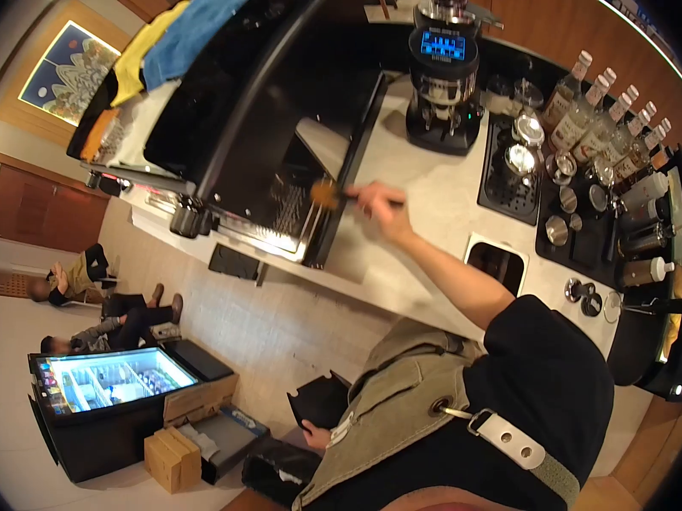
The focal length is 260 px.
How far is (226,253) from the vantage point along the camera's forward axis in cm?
83.4

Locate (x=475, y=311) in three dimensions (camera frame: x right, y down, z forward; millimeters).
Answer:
(228, 93, 394)

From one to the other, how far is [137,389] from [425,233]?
5.653 feet

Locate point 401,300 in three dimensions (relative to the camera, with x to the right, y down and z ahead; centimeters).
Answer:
(14.3, 10.6, 60.4)

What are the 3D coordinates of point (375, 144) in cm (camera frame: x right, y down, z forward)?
(9.6, -30.2, 66.5)

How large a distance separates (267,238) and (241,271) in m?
0.30

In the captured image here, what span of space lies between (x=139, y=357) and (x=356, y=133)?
75.30 inches

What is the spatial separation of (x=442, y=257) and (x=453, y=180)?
10.68 inches

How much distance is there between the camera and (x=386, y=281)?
61.6 cm

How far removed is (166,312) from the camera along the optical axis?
2.07 meters

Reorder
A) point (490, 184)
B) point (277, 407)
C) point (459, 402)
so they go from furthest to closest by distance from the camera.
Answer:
point (277, 407)
point (490, 184)
point (459, 402)

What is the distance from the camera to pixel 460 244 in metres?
0.58

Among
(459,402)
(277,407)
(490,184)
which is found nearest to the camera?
(459,402)

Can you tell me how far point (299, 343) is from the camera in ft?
5.21

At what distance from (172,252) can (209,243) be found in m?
1.62

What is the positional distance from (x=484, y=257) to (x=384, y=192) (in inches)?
17.27

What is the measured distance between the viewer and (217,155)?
251 mm

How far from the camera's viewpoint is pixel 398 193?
1.382ft

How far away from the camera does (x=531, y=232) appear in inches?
20.81

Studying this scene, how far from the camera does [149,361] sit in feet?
4.70

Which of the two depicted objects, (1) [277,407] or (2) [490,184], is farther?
(1) [277,407]
